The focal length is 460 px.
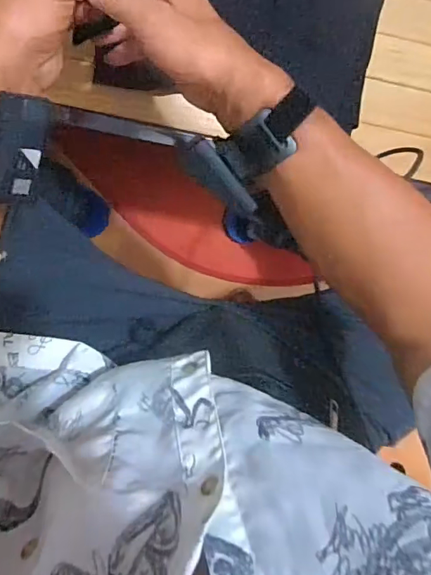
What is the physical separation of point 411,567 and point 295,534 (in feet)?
0.166

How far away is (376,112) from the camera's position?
21.20 inches

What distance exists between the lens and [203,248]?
91.5 cm

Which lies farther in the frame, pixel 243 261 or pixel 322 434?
pixel 243 261

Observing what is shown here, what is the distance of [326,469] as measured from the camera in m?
0.269

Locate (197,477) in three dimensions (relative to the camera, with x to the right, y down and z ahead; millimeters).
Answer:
(-14, 104, 295)

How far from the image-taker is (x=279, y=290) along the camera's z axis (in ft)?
2.935

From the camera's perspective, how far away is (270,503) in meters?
0.269

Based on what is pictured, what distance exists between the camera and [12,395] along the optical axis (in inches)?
16.79

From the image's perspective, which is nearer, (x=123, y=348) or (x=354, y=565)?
(x=354, y=565)

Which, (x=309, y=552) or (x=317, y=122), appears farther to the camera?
(x=317, y=122)

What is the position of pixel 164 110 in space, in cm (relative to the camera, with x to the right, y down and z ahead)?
(-5.6, -19.2, 46.4)

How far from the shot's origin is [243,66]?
0.935 feet

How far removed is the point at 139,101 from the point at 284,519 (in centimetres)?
38.3

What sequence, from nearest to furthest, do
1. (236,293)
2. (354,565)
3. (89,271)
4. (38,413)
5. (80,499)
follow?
(354,565), (80,499), (38,413), (89,271), (236,293)

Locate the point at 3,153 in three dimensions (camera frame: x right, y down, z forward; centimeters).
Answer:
(-14.3, -9.0, 28.1)

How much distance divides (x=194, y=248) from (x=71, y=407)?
0.566 meters

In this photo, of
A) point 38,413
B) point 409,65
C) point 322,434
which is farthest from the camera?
point 409,65

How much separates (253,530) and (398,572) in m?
0.069

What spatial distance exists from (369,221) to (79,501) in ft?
0.773

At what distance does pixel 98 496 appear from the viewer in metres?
0.271

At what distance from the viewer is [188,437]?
0.319m

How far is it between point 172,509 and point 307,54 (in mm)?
456
